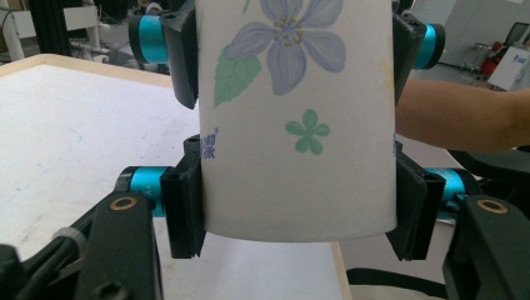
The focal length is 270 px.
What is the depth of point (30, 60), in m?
0.55
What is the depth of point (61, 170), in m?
0.28
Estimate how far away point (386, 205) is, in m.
0.08
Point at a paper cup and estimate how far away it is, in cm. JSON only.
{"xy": [296, 118], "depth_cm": 7.0}
